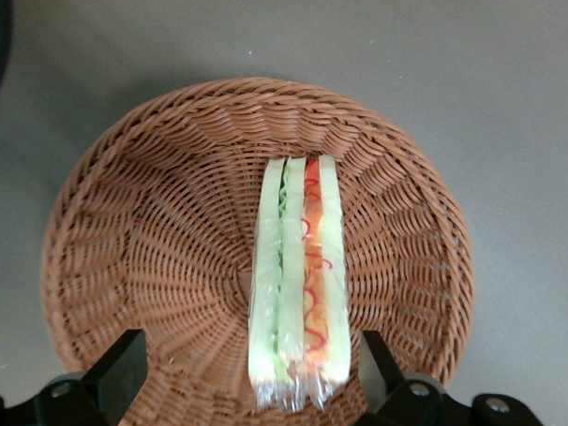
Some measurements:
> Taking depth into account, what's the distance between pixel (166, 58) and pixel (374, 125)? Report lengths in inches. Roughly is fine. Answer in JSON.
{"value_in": 6}
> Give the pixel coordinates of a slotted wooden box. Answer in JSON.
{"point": null}
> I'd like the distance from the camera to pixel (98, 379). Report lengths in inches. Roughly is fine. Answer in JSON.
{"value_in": 4}
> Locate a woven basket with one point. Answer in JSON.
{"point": [150, 233]}
